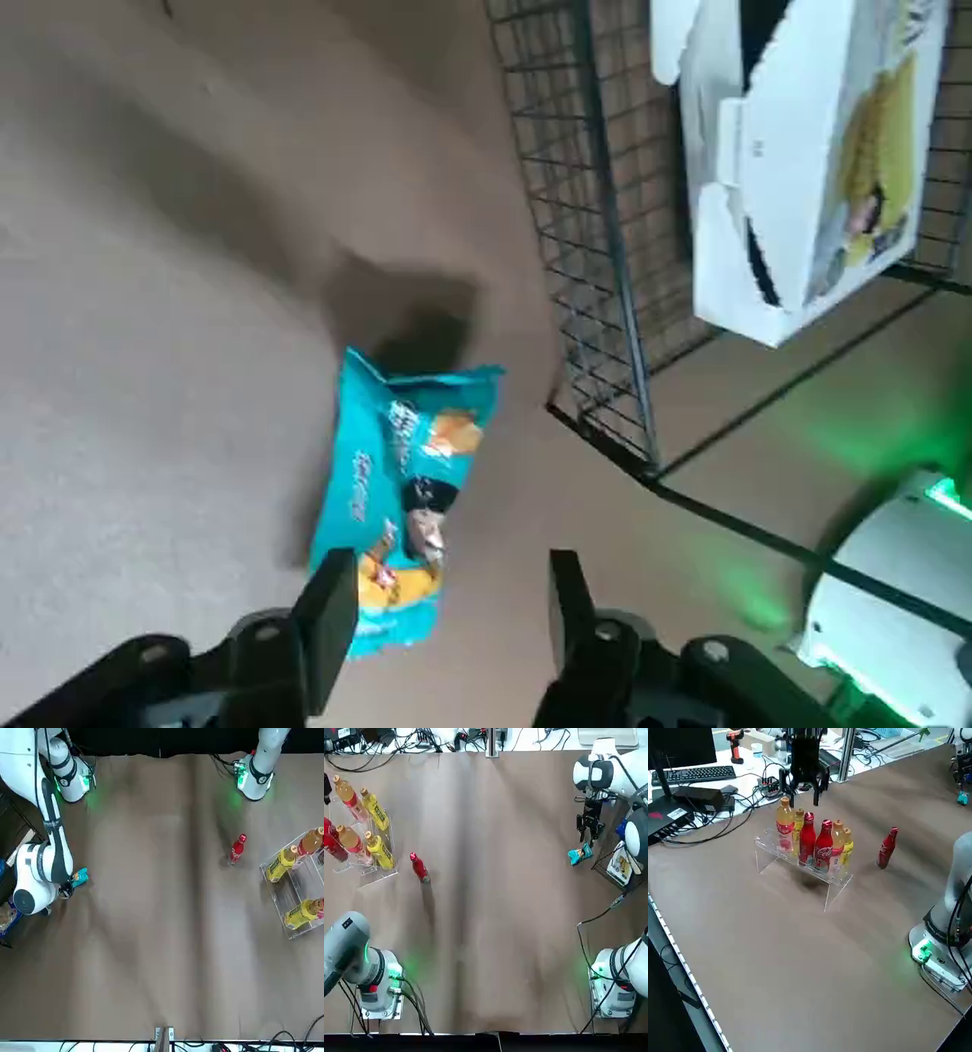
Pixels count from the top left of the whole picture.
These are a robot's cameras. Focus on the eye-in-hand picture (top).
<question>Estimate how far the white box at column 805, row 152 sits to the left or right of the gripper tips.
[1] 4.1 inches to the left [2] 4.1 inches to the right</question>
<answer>[2]</answer>
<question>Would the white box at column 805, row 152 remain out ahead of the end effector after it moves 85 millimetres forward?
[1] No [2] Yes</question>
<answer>[1]</answer>
